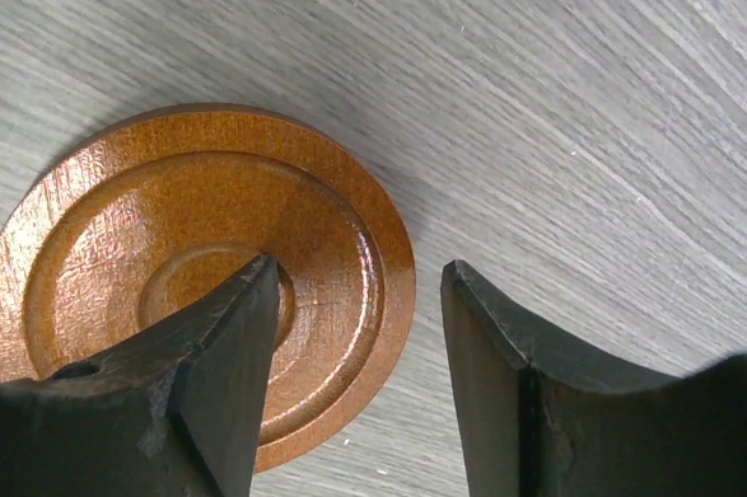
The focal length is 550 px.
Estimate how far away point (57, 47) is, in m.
0.122
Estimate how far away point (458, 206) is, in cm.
16.7
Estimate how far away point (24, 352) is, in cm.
13.1
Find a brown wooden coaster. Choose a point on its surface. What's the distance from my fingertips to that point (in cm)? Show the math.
Where the fingertips would meet: at (357, 270), depth ≈ 14.9 cm
Brown wooden coaster: at (208, 184), depth ≈ 13.2 cm
Ahead = object depth - fingertip depth = 13.2 - 14.9 = -1.7 cm
Right of the fingertips ≈ -3.6 cm
Down from the fingertips ≈ -2.3 cm
Distance = √(ahead² + right² + down²) = √((-1.7)² + (-3.6)² + (-2.3)²) = 4.6 cm
